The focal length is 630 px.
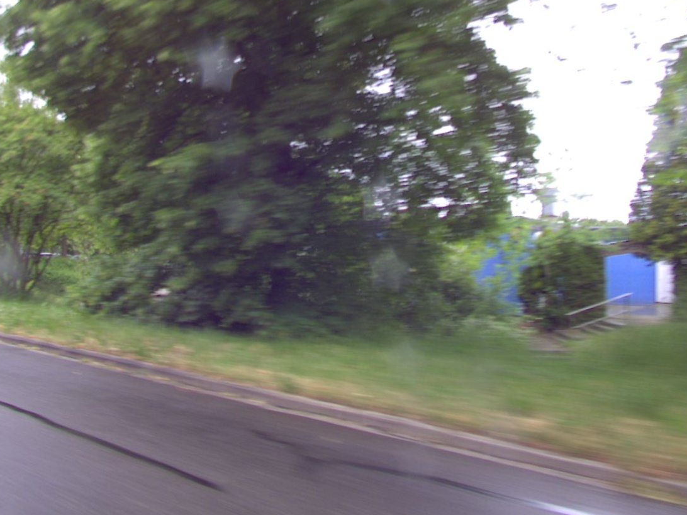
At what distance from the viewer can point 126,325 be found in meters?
10.4

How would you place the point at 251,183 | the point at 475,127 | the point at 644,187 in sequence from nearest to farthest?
the point at 251,183 < the point at 475,127 < the point at 644,187

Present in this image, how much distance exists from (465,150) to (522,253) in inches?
340

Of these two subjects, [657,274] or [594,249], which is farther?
[657,274]

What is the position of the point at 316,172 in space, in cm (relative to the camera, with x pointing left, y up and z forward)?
(51, 150, 1137)

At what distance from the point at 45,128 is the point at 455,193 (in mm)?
10847

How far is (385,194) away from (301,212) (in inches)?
150

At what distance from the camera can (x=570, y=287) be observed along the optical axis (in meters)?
23.7

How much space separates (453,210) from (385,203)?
3060 mm

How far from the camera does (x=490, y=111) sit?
9.89 meters

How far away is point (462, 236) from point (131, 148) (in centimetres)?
759

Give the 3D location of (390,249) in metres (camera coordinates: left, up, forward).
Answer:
(-0.70, 0.12, 9.53)

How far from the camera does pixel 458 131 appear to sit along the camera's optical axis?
1222 cm

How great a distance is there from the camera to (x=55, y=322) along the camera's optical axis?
34.9 ft

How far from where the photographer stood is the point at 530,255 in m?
20.9

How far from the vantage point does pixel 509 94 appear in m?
11.3

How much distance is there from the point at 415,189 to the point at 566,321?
12.9 metres

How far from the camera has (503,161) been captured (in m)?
11.5

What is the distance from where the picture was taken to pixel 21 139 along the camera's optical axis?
15036mm

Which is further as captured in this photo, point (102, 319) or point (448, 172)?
point (448, 172)

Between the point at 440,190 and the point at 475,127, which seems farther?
the point at 440,190

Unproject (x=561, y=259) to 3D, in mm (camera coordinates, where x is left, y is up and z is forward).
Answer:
(-8044, -46, 24024)

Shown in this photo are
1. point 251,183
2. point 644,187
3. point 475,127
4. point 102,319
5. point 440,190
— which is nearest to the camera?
point 251,183
